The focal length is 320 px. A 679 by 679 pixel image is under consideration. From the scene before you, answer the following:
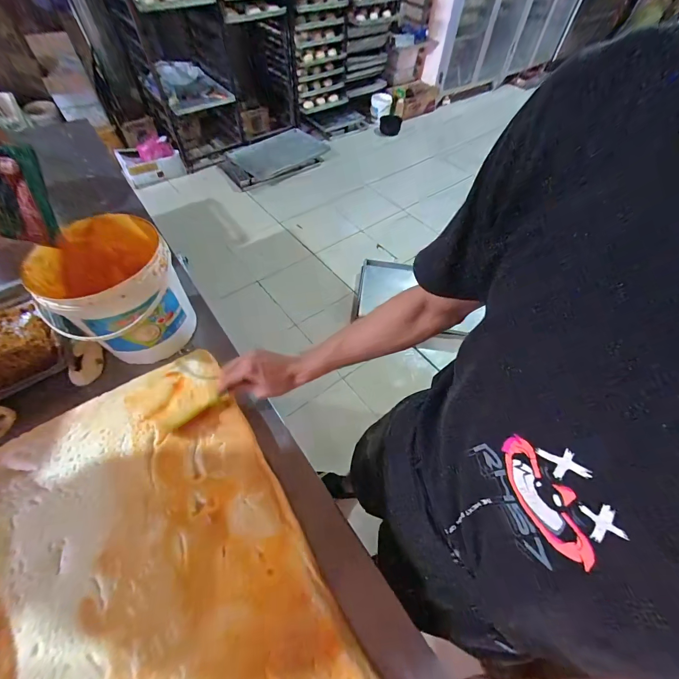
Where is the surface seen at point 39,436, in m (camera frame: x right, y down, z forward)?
(-0.471, 0.152, 0.504)

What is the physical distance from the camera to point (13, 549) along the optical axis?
1.407ft

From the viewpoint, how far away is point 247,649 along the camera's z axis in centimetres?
37.6

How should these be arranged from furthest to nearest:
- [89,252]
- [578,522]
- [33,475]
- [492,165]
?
[89,252], [33,475], [492,165], [578,522]

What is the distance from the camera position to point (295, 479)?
0.50m

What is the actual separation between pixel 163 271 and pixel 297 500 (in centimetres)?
41.4

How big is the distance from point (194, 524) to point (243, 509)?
6.8 cm

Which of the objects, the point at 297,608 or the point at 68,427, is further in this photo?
the point at 68,427

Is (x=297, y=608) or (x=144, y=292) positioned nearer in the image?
(x=297, y=608)

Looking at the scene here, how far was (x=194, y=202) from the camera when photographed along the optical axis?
97.29 inches

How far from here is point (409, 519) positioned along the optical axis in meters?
0.44

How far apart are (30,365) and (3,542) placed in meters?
0.30

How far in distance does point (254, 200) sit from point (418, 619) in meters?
2.71

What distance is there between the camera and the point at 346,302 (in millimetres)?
1869

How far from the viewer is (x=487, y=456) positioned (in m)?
0.26

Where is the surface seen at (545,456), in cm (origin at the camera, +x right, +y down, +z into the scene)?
(12.9, 7.3, 20.1)

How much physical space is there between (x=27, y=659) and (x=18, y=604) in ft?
0.20

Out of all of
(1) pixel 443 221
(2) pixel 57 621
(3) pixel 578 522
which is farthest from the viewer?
(1) pixel 443 221

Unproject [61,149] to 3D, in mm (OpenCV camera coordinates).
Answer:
(-988, -673, 1142)

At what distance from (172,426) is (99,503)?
0.13 meters

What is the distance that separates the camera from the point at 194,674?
36.1cm

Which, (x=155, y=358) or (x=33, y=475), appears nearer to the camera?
(x=33, y=475)

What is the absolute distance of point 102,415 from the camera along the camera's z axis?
1.707 ft
